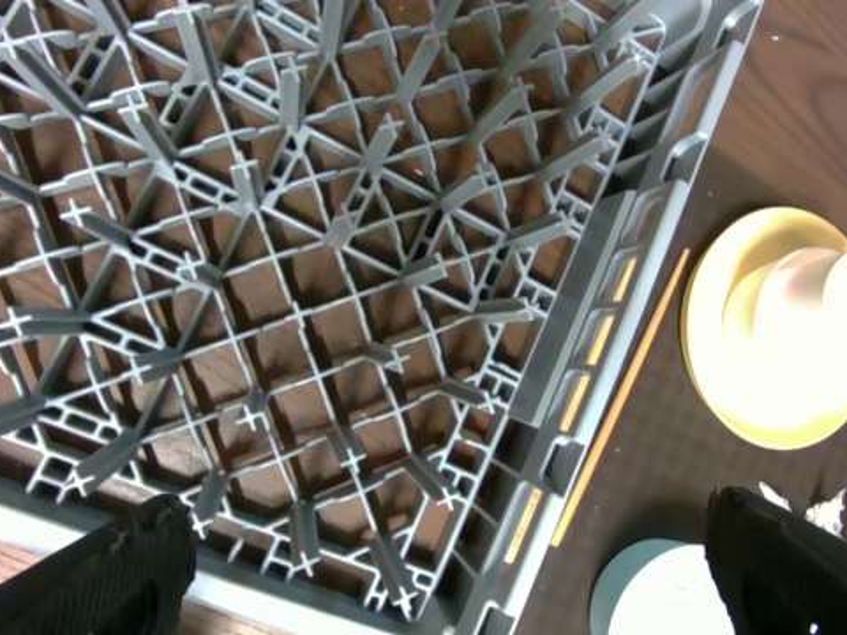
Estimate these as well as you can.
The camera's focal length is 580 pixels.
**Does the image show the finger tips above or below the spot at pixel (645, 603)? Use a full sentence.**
In the image, the finger tips are above the spot at pixel (645, 603).

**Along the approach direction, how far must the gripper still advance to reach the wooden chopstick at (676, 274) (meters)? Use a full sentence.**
Only counting the approach direction, the wooden chopstick at (676, 274) is forward of the fingertip plane by 0.33 m.

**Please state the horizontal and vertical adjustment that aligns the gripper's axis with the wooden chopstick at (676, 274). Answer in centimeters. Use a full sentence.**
It's 18 cm to the right and 9 cm down in the gripper's frame.

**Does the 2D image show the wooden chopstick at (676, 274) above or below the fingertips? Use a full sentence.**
In the 2D image, the wooden chopstick at (676, 274) is above the fingertips.

